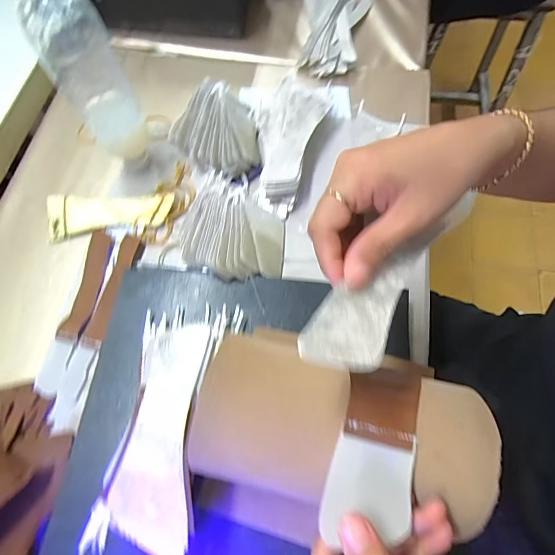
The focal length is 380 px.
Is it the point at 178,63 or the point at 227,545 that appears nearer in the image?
the point at 227,545

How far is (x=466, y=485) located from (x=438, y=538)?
33mm

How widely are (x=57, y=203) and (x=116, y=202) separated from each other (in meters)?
0.077

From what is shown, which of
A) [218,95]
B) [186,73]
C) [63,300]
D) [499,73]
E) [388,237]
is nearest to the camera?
[388,237]

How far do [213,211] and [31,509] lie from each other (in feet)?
1.067

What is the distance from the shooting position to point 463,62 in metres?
1.481

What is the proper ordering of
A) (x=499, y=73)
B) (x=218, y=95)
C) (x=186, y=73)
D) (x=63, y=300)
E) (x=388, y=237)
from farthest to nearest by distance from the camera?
(x=499, y=73) → (x=186, y=73) → (x=218, y=95) → (x=63, y=300) → (x=388, y=237)

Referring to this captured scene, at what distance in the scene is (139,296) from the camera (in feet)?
1.326

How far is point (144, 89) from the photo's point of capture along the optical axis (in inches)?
22.13

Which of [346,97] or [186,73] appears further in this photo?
[186,73]

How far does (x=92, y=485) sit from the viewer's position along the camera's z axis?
0.345m

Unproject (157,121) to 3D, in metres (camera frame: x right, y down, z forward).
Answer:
(-0.164, -0.214, 0.523)

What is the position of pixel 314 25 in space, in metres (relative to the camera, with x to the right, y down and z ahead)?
(0.055, -0.376, 0.571)

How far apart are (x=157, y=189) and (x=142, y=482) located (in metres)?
0.336

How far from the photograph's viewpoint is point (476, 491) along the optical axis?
0.721 feet

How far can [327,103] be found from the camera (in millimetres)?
485

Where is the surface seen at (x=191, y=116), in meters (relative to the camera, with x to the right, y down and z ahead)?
(-0.109, -0.204, 0.485)

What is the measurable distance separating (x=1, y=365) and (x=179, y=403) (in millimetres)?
253

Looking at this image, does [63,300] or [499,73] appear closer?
[63,300]

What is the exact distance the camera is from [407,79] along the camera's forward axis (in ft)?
1.798

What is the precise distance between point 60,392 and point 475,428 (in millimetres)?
375

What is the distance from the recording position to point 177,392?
28.4 centimetres

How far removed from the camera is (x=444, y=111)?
51.89 inches
